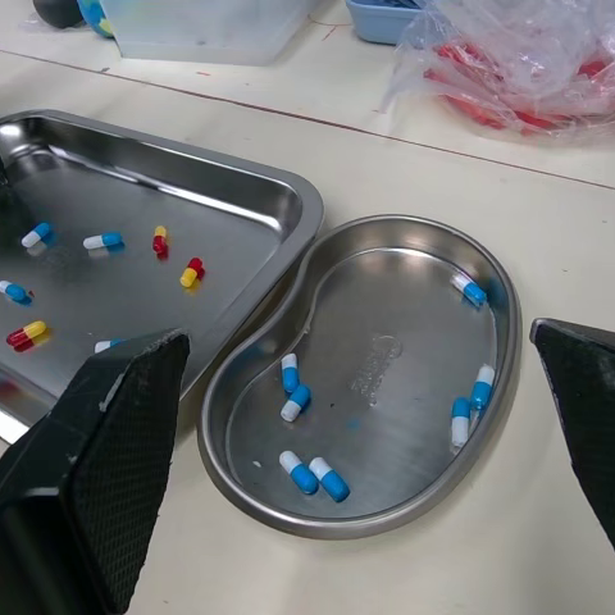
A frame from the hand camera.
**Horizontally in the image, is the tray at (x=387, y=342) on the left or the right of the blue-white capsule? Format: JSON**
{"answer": "right"}

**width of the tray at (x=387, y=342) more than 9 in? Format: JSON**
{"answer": false}

